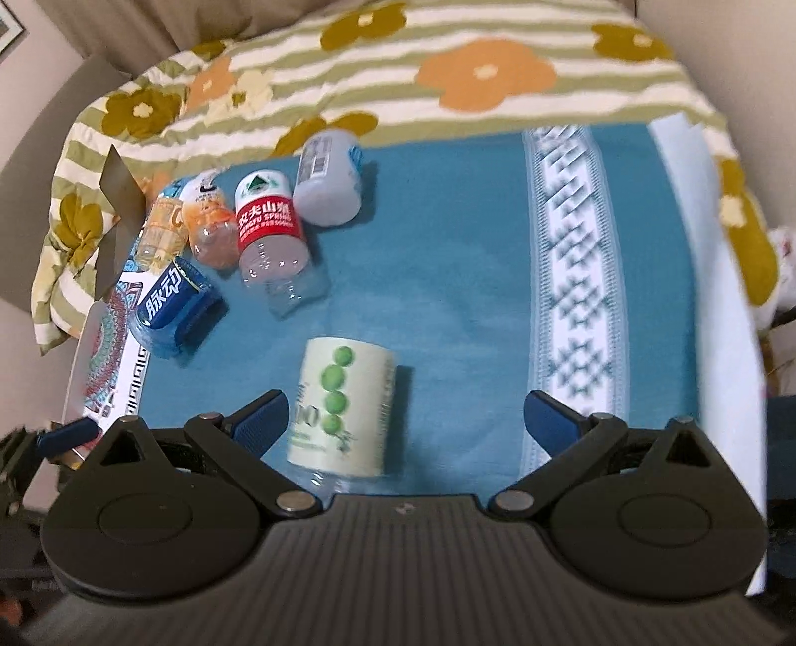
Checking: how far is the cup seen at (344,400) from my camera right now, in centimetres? Its depth is about 21.1 centimetres.
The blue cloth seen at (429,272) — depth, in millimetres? It's roughly 296 millimetres from the lens.
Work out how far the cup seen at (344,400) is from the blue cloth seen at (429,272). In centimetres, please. The distance is about 13.1 centimetres.
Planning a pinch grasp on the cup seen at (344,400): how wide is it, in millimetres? Something like 59 millimetres.
